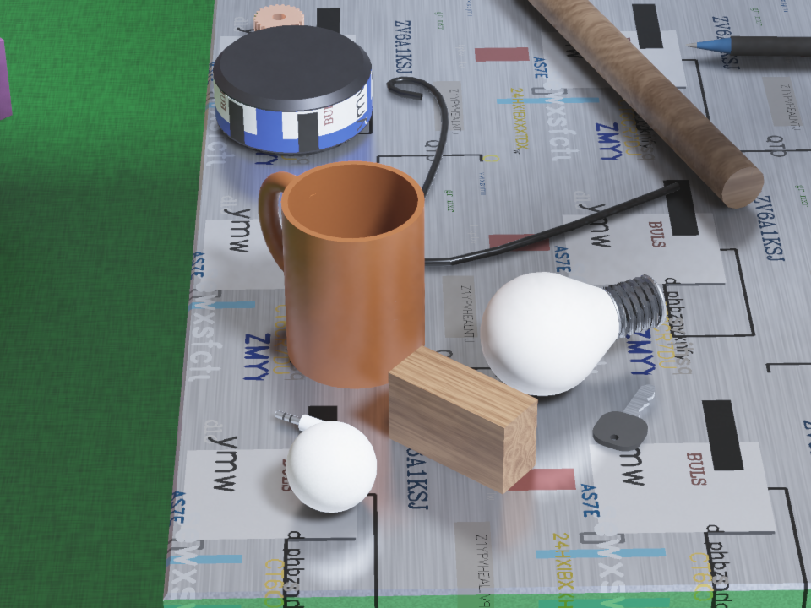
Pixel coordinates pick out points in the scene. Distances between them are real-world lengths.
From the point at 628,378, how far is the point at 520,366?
0.067m

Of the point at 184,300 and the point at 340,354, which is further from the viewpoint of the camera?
the point at 184,300

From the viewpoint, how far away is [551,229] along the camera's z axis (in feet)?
4.189

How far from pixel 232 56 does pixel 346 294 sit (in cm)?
25.1

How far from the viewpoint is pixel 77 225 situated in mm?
2390

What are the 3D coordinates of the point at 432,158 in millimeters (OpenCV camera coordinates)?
(14, -77, 1337)

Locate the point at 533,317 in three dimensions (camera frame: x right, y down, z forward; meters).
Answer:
(0.058, 0.006, 1.140)

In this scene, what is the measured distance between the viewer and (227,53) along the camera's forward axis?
1356 millimetres

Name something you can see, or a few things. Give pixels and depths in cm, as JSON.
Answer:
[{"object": "mug", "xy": [348, 280], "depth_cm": 114.4}, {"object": "bulb", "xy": [562, 328], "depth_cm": 114.0}]

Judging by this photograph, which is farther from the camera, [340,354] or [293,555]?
[340,354]

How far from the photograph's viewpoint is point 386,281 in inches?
45.22

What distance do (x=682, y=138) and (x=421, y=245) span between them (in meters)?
0.215

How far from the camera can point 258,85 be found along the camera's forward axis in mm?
1330

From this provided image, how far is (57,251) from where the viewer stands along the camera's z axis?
7.734 ft

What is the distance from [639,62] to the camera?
53.75 inches

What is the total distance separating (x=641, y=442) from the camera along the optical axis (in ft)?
3.767

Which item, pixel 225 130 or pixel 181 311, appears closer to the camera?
pixel 225 130

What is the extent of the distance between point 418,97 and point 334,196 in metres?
0.204
